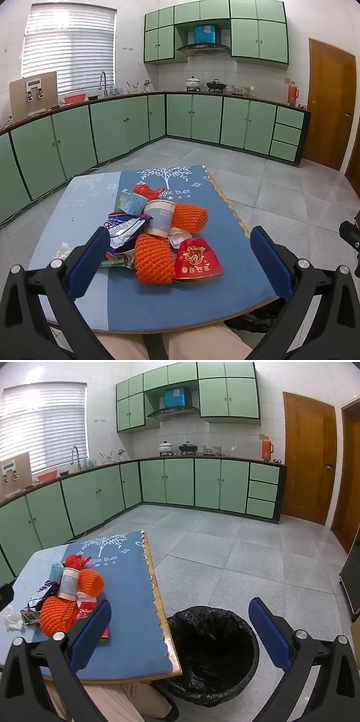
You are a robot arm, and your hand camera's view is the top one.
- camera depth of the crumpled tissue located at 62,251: 271 mm
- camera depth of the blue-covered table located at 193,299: 249 mm
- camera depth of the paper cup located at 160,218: 340 mm
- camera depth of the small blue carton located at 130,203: 365 mm
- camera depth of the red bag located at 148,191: 462 mm
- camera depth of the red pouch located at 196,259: 293 mm
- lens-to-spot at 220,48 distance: 1825 mm
